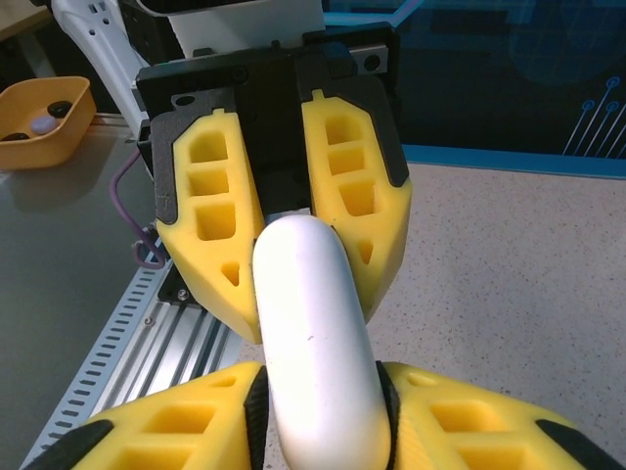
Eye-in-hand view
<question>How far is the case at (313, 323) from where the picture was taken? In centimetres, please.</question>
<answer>7.4 centimetres.</answer>
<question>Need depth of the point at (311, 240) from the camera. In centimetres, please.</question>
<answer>8.2 centimetres.</answer>
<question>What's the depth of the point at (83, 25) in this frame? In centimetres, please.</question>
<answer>36.8 centimetres.</answer>
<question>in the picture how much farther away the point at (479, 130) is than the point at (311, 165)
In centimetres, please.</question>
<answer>58.5 centimetres.</answer>
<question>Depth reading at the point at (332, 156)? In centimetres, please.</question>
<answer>11.1 centimetres.</answer>
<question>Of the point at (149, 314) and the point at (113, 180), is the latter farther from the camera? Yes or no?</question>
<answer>No.</answer>
